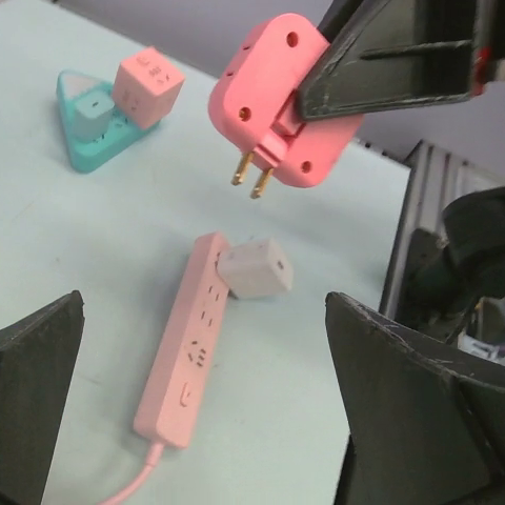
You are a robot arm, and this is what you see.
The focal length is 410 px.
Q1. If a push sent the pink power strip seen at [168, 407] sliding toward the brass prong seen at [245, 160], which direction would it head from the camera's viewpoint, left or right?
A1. right

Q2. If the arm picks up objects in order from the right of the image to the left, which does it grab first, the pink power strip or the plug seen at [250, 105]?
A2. the plug

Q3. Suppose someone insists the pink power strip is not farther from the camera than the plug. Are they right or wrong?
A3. wrong

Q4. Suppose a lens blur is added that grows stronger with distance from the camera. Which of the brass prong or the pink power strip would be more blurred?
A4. the pink power strip

